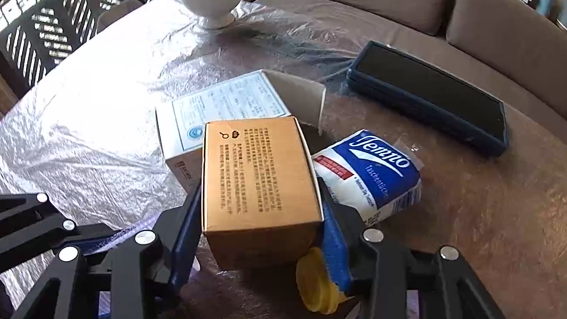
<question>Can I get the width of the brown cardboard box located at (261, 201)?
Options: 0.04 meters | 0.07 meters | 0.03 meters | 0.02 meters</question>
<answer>0.04 meters</answer>
